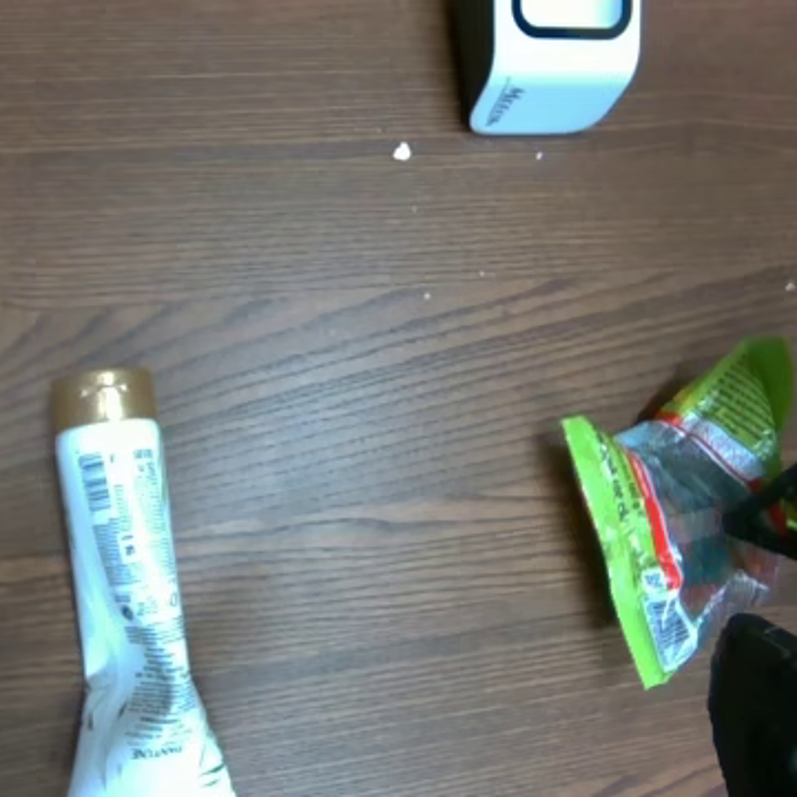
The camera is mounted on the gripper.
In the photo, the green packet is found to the right of the gripper.
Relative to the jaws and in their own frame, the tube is 7.3cm to the left, 19.6cm down and 13.7cm forward.
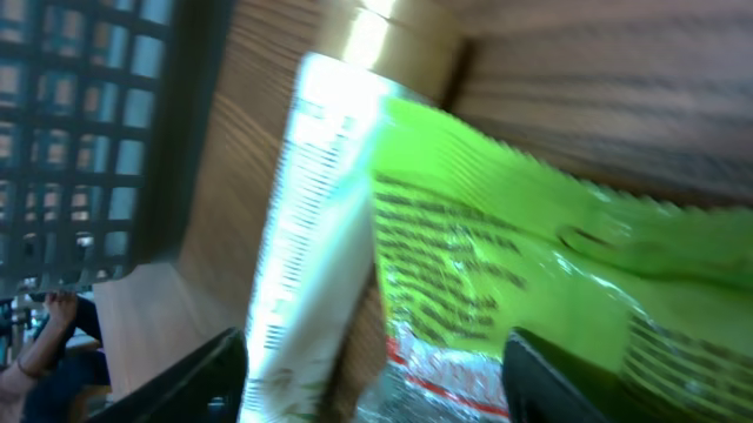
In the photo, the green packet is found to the right of the gripper.
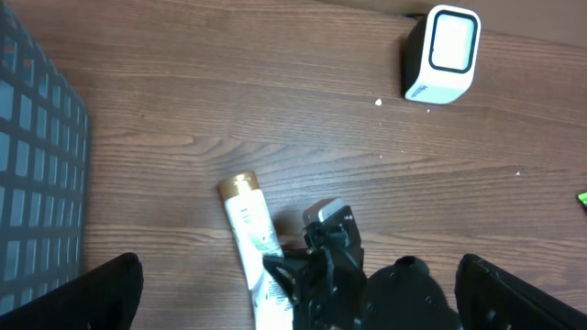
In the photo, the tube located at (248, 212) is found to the left of the gripper.
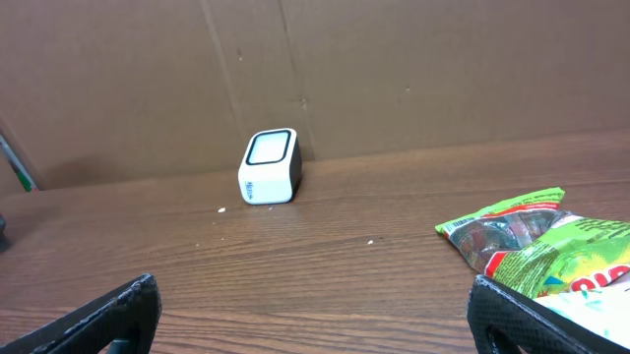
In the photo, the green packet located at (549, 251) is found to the right of the gripper.
